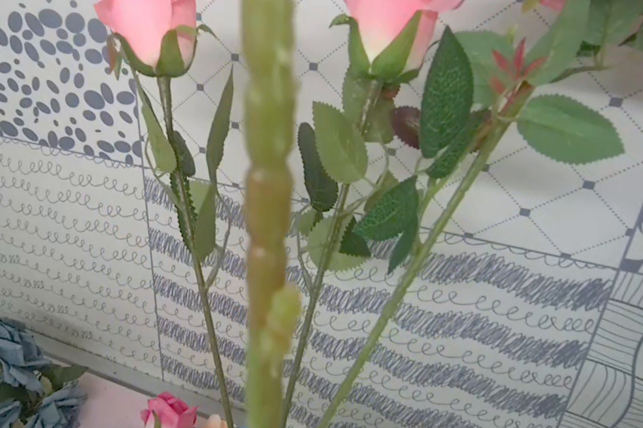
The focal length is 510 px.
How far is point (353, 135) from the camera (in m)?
0.269
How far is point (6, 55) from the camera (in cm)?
52.3
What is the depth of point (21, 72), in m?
0.525
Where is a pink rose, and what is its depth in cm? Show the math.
Location: (148, 0)
Opposite edges: (100, 0), (197, 19)
Apparent size = sqrt((197 - 100)^2 + (19 - 0)^2) = 99 px
Actual size ≈ 5.2 cm
Depth = focal length * actual size / apparent size = 510 * 5.2 / 99 = 26.8 cm
